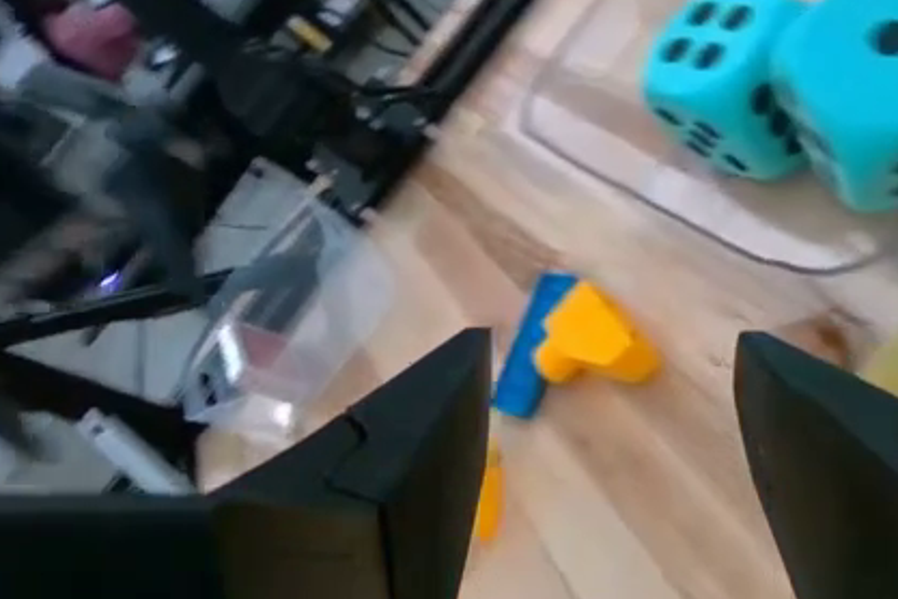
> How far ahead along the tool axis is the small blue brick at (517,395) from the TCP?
27.9 cm.
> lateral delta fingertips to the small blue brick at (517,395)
About 3.1 cm to the left, I think.
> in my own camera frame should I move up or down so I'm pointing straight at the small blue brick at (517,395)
I'd say down.
